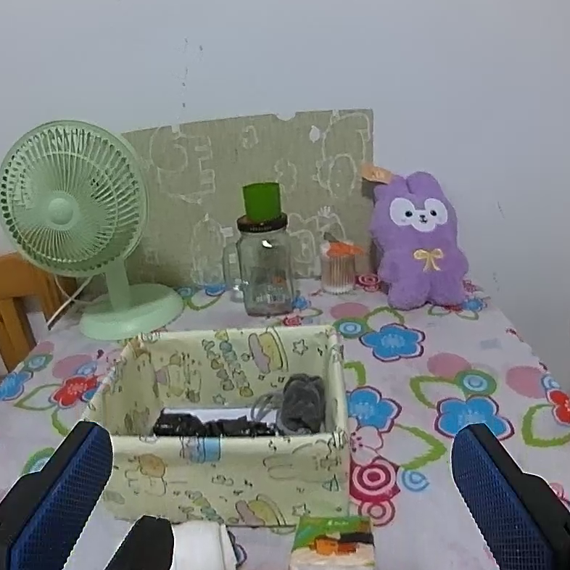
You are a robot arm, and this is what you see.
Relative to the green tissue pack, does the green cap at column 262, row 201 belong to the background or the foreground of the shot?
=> the background
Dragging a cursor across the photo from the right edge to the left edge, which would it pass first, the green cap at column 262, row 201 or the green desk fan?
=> the green cap
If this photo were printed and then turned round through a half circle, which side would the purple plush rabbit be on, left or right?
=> left
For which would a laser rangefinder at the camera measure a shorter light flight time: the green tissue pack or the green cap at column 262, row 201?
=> the green tissue pack
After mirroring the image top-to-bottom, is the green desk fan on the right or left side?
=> left
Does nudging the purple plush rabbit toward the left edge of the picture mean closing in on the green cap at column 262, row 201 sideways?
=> yes
